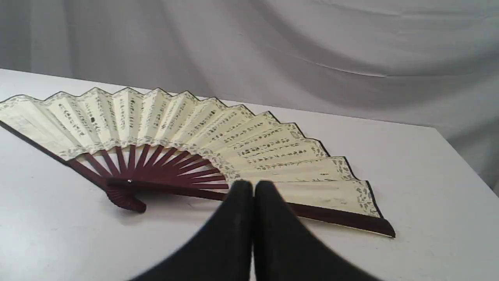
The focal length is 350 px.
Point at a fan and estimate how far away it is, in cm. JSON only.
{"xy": [170, 143], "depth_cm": 51.1}
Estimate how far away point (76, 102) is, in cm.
59.4
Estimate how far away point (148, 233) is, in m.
0.37
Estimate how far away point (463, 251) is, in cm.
39.7
